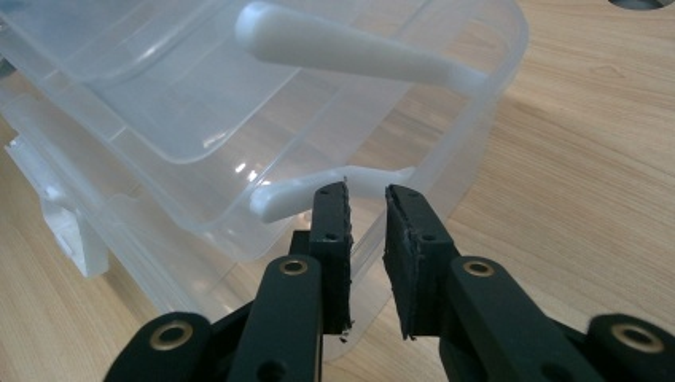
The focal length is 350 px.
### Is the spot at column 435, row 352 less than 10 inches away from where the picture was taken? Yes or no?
Yes

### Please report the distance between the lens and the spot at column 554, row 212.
202 millimetres

